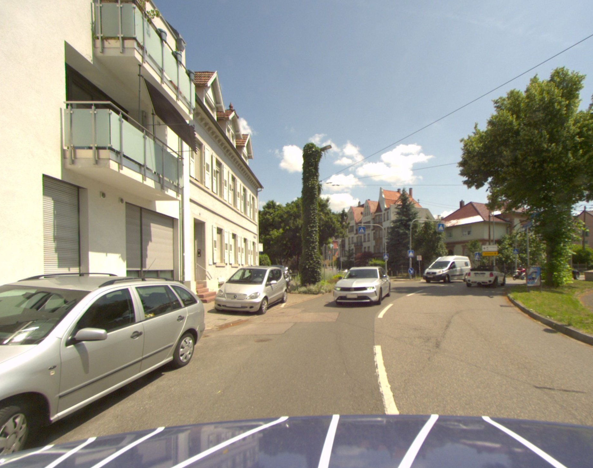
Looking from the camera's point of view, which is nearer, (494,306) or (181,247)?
(494,306)

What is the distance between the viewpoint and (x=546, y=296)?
10322 millimetres

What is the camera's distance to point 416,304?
10.4m

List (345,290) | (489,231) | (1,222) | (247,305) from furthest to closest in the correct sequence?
1. (489,231)
2. (345,290)
3. (247,305)
4. (1,222)

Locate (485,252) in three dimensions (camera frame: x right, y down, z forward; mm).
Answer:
(21920, 2037, 30985)

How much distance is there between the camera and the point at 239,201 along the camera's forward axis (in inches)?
796

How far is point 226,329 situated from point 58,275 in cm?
384

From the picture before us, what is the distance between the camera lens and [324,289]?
1603 centimetres

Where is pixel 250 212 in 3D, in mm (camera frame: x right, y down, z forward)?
(-3231, -1478, 23107)

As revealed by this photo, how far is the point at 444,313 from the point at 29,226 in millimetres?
10280

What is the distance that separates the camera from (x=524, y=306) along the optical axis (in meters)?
8.55

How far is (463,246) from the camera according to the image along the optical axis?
126 feet

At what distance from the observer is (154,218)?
1075 centimetres

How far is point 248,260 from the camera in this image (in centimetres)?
2179

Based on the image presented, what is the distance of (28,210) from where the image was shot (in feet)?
21.0

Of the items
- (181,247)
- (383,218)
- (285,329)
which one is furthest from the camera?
(383,218)

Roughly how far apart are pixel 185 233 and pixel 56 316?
8.35 metres

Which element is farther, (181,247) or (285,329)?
(181,247)

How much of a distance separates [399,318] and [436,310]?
193 centimetres

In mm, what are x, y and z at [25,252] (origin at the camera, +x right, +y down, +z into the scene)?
(-4993, 400, 6255)

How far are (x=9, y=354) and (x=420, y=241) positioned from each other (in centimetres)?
4063

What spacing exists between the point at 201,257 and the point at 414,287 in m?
12.3
